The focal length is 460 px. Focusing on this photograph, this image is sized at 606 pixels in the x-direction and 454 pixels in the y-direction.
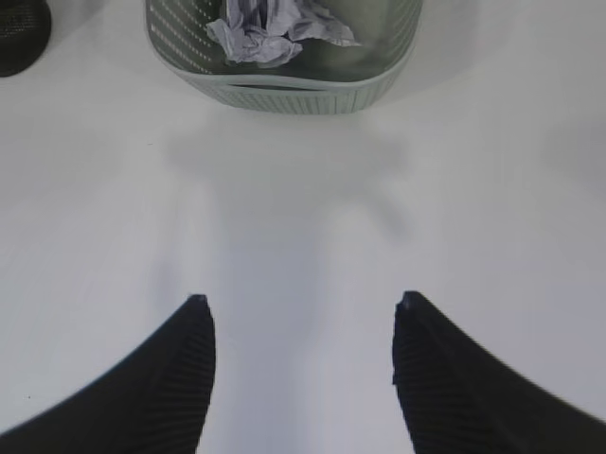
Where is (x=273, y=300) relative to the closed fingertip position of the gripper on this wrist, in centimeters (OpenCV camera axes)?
(-2.1, 3.8, 20.4)

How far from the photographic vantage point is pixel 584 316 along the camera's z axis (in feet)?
0.997

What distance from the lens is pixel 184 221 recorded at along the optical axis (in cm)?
33.7

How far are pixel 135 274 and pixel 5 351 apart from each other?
0.364ft

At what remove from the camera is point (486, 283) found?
1.024ft

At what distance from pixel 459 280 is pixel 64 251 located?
282 millimetres

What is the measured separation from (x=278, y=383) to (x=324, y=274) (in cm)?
8.0

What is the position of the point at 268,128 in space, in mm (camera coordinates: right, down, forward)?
(-27, -59, 338)

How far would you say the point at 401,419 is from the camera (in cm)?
30.9

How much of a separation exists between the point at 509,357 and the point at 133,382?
0.945ft

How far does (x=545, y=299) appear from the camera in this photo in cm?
30.7

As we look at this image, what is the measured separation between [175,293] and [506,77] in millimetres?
277

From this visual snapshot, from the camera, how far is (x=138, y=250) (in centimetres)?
33.8

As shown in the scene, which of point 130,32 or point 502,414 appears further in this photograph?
point 130,32

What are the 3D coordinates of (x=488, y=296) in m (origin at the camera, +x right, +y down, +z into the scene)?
(0.122, 0.058, 0.311)

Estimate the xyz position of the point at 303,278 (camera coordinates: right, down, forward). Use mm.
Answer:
(-1, 49, 324)

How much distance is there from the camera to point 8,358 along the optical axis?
33.8cm

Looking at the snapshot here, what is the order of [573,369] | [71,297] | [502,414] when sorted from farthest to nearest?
[71,297]
[573,369]
[502,414]

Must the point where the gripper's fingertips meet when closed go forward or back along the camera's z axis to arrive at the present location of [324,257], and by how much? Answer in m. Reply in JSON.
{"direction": "forward", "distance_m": 0.203}

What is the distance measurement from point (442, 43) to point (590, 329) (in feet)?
0.707

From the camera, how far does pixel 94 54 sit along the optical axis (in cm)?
35.7

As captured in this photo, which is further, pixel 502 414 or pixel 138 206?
pixel 138 206

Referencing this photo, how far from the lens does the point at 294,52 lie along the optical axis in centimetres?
28.6

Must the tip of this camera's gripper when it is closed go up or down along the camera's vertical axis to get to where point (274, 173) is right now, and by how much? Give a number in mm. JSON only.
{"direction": "up", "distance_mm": 51}

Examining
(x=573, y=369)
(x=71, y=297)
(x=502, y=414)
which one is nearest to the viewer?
(x=502, y=414)

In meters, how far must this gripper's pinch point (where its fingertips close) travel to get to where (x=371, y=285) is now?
0.206

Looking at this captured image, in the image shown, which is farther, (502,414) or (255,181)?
(255,181)
